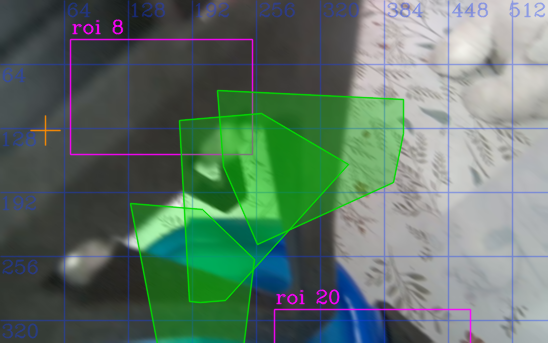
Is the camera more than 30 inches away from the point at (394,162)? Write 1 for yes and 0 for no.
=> 0
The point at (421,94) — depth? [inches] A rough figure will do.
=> Looking through the camera, the point at (421,94) is about 14 inches away.
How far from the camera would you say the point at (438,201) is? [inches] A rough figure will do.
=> From the lens, the point at (438,201) is about 11 inches away.
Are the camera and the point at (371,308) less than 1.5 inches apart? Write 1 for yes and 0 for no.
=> 0
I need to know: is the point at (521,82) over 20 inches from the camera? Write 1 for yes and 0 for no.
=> 0
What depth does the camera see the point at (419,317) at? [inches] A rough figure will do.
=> The point at (419,317) appears at a camera distance of 9 inches.
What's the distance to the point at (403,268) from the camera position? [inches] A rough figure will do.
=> The distance from the camera to the point at (403,268) comes out to 10 inches.
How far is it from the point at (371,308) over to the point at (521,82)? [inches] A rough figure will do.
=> Going straight from the point at (371,308) to the point at (521,82) covers 12 inches.
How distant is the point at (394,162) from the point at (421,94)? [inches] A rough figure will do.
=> As the crow flies, the point at (421,94) to the point at (394,162) is 4 inches.
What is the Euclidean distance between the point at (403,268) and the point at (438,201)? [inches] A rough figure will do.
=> A string stretched from the point at (403,268) to the point at (438,201) would measure 3 inches.
